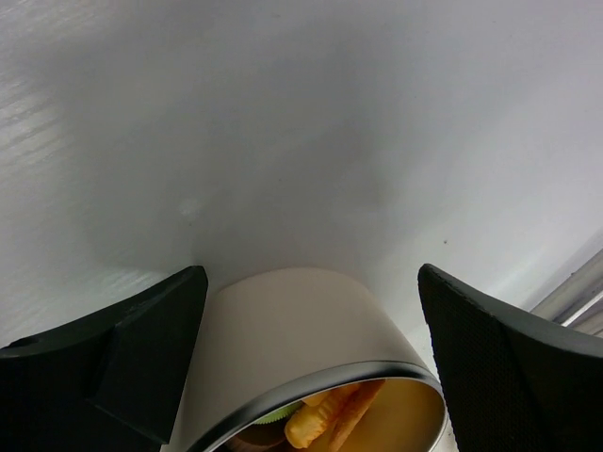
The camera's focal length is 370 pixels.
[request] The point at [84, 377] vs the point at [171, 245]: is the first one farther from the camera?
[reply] No.
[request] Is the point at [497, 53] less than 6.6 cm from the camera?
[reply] No.
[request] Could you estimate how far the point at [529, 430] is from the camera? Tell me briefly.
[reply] The point at [529, 430] sits 7.3 cm from the camera.
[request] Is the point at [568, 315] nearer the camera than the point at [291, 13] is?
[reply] No.
